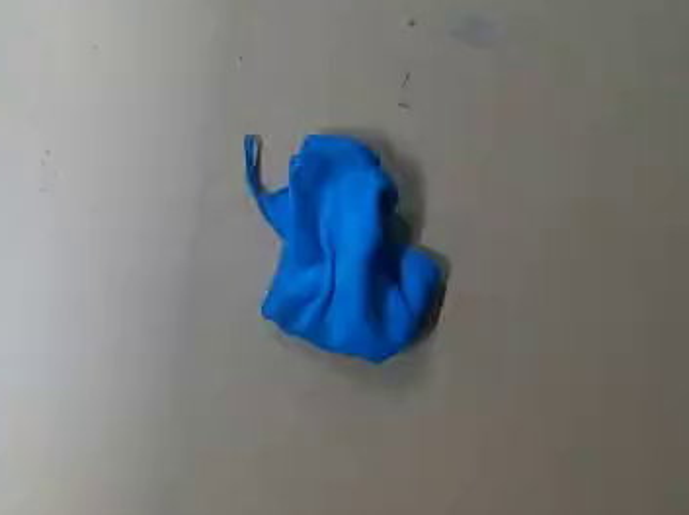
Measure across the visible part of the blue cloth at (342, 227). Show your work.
Real size ≈ 15.3 cm
Edges: (332, 135), (358, 356)
Size in the image = √((358 - 332)² + (356 - 135)²) = 223 px
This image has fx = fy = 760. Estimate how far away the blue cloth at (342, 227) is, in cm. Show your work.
Distance from the camera = focal length × real size / size in the image = 760 × 15.3 / 223 = 52.1 cm
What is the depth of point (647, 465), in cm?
57.6
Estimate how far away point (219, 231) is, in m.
0.555
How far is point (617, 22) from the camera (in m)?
0.522
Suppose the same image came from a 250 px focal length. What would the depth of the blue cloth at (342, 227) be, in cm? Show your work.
Distance from the camera = focal length × real size / size in the image = 250 × 15.3 / 223 = 17.2 cm
